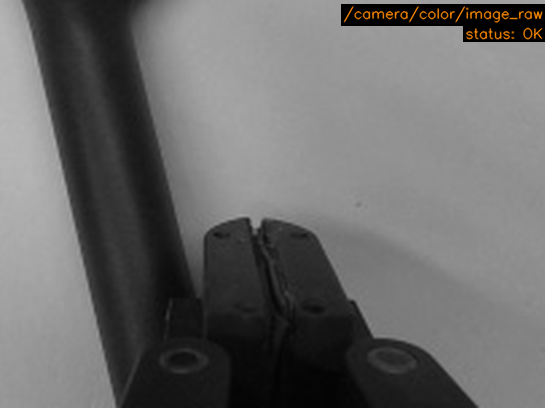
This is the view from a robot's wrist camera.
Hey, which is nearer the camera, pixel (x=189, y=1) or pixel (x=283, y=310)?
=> Pixel (x=283, y=310)
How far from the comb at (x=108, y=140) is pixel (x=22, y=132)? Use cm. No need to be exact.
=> Approximately 3 centimeters
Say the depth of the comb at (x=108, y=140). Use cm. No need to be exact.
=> Approximately 11 centimeters
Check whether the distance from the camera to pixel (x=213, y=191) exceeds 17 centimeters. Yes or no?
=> No
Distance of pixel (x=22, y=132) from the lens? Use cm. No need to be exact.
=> Approximately 12 centimeters
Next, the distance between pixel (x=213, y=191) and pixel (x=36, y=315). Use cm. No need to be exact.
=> Approximately 5 centimeters
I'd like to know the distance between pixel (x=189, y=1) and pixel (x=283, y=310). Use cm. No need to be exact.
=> Approximately 8 centimeters
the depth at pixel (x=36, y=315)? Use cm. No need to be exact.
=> Approximately 12 centimeters
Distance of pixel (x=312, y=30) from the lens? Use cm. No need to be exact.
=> Approximately 13 centimeters
